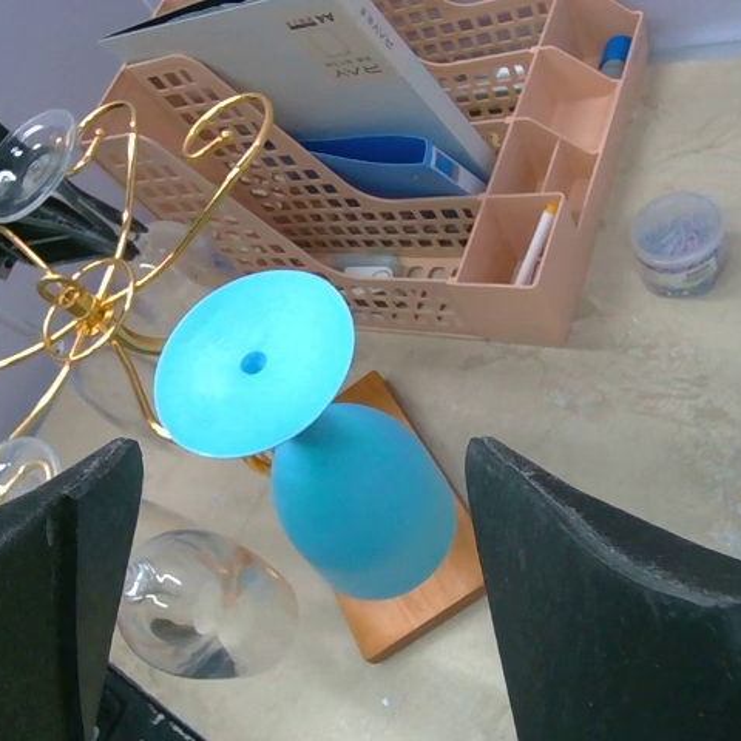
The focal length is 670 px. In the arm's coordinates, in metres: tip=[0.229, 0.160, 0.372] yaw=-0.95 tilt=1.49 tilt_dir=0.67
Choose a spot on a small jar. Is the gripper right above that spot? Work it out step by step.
Small jar: pixel (676, 232)
Where the gripper would land: (618, 680)
Gap right in the picture ~ 0.116 m
Gap up in the picture ~ 0.280 m
Picture right, in the arm's axes = (cos(yaw), sin(yaw)) = (cos(-0.95), sin(-0.95)) = (0.582, -0.813)
Picture up, in the arm's axes = (-sin(yaw), cos(yaw)) = (0.813, 0.582)
Move = gap right * picture right + gap up * picture up = 0.116 * (0.582, -0.813) + 0.280 * (0.813, 0.582) = (0.295, 0.069) m
Target = tip + move = (0.229, 0.160) + (0.295, 0.069) = (0.524, 0.229) m
Distance to move = sqrt(0.295**2 + 0.069**2) = 0.303 m
Lined up (within 0.02 m)? 0.303 >= 0.02, so no
